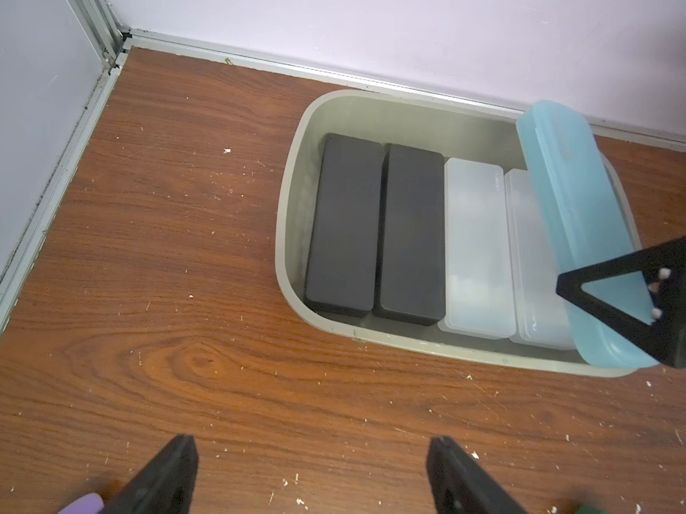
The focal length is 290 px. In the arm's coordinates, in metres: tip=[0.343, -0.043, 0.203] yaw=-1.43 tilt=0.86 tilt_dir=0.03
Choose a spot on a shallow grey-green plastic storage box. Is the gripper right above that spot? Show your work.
Shallow grey-green plastic storage box: at (288, 222)
Where the gripper would land: (287, 408)
Offset right in the image ≈ -0.006 m
Offset up in the image ≈ 0.151 m
Image right, in the arm's axes = (cos(yaw), sin(yaw)) = (cos(-1.43), sin(-1.43)) = (0.140, -0.990)
Image up, in the arm's axes = (-sin(yaw), cos(yaw)) = (0.990, 0.140)
Move = offset right × image right + offset up × image up = -0.006 × (0.140, -0.990) + 0.151 × (0.990, 0.140) = (0.149, 0.027) m
Target = tip + move = (0.343, -0.043) + (0.149, 0.027) = (0.492, -0.016) m
Distance to move = √(0.149² + 0.027²) = 0.151 m
Lined up (within 0.02 m)? 0.151 ≥ 0.02, so no
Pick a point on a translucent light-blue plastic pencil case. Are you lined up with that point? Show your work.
Translucent light-blue plastic pencil case: at (568, 213)
Where the gripper would land: (287, 408)
Offset right in the image ≈ 0.212 m
Offset up in the image ≈ 0.135 m
Image right, in the arm's axes = (cos(yaw), sin(yaw)) = (cos(-1.43), sin(-1.43)) = (0.140, -0.990)
Image up, in the arm's axes = (-sin(yaw), cos(yaw)) = (0.990, 0.140)
Move = offset right × image right + offset up × image up = 0.212 × (0.140, -0.990) + 0.135 × (0.990, 0.140) = (0.163, -0.191) m
Target = tip + move = (0.343, -0.043) + (0.163, -0.191) = (0.506, -0.234) m
Distance to move = √(0.163² + (-0.191)²) = 0.251 m
Lined up (within 0.02 m)? 0.251 ≥ 0.02, so no
